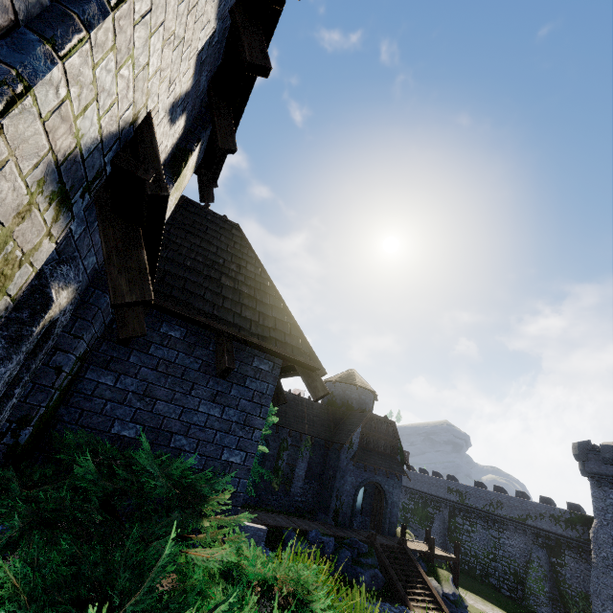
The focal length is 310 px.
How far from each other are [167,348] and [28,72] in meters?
4.13

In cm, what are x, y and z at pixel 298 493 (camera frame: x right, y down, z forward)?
(-68, 1566, 2562)

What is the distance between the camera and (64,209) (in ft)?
5.49

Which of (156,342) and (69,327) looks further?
(156,342)

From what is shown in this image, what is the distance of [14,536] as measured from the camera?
2.07 m

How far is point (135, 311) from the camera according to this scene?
377 cm

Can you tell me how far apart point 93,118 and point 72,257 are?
1.51 metres

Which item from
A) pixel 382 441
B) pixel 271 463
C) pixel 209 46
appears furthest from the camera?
pixel 382 441

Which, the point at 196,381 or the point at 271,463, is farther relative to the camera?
the point at 271,463

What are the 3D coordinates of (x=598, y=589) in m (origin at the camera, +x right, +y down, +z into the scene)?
(25.96, 25.19, 27.28)

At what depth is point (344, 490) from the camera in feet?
80.8

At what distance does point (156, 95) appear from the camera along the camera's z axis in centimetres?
218

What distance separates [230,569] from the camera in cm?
358

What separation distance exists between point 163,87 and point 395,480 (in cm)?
3145

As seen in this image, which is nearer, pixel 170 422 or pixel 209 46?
pixel 209 46

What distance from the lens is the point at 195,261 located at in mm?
5559

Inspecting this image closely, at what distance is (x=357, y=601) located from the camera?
5422 mm

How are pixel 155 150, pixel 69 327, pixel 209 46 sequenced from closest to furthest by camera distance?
pixel 155 150
pixel 69 327
pixel 209 46

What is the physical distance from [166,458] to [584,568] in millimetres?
47810

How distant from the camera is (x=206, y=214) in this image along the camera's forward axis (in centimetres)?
716

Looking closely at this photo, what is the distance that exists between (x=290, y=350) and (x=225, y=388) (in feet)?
4.03

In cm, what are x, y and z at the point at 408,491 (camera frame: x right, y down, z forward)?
(1738, 3158, 5222)

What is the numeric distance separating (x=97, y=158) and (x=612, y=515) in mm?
45633
